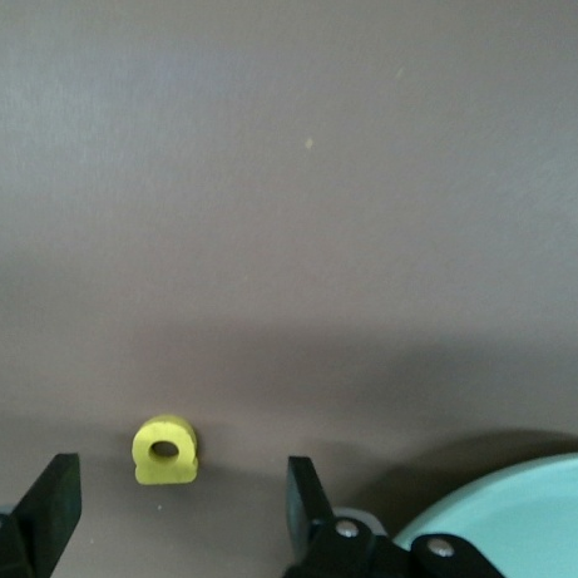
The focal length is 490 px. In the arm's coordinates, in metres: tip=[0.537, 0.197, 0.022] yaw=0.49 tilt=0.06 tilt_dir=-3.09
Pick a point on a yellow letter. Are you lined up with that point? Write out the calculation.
Yellow letter: at (167, 450)
Where the gripper would land: (193, 452)
Error right in the image ~ -0.011 m
Error up in the image ~ -0.001 m
Image right, in the arm's axes = (cos(yaw), sin(yaw)) = (cos(0.49), sin(0.49)) = (0.882, 0.471)
Image up, in the arm's axes = (-sin(yaw), cos(yaw)) = (-0.471, 0.882)
Move = error right * image right + error up * image up = -0.011 * (0.882, 0.471) + (-0.001) * (-0.471, 0.882) = (-0.009, -0.006) m
New position = tip + move = (0.537, 0.197) + (-0.009, -0.006) = (0.528, 0.191) m
Distance to move = sqrt((-0.009)**2 + (-0.006)**2) = 0.011 m
Lined up (within 0.02 m)? 0.011 < 0.02, so yes
